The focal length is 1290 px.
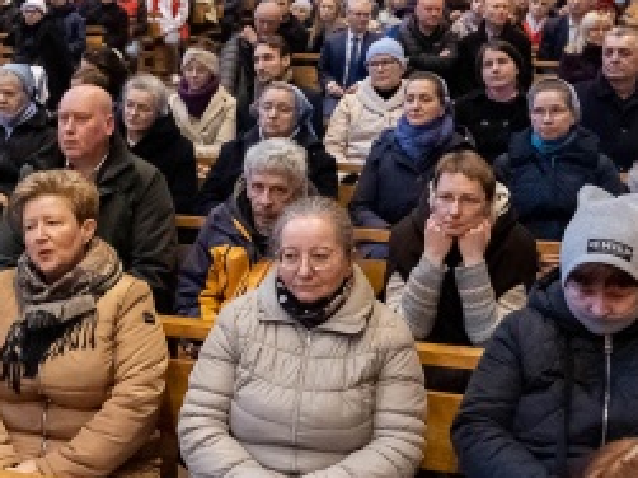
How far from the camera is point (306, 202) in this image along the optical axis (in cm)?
355

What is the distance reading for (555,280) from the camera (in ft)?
11.1

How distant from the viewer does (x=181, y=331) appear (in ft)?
13.7

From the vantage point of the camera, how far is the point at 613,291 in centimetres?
314

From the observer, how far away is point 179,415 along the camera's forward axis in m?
3.62

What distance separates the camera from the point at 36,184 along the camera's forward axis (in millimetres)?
3743

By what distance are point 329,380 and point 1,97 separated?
139 inches

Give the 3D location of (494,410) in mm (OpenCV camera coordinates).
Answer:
(428, 424, 3266)

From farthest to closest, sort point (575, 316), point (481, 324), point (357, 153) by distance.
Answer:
point (357, 153), point (481, 324), point (575, 316)

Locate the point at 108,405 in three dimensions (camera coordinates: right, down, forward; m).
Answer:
(-0.59, 0.47, 3.58)

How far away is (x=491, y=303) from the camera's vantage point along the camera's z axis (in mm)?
4103

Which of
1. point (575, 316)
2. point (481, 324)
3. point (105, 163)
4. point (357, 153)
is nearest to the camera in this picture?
point (575, 316)

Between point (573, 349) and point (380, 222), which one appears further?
point (380, 222)

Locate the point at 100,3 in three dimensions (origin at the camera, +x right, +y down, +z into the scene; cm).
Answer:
(-259, -279, 1512)

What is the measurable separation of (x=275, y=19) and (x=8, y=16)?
5.54 meters

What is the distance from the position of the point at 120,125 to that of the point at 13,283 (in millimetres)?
2525

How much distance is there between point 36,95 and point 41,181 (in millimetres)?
3085

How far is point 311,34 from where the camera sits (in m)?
13.3

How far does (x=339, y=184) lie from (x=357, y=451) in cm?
324

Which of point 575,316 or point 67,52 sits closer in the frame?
point 575,316

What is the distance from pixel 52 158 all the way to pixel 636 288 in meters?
3.01

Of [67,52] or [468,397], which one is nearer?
[468,397]

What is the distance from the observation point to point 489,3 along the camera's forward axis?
961 centimetres
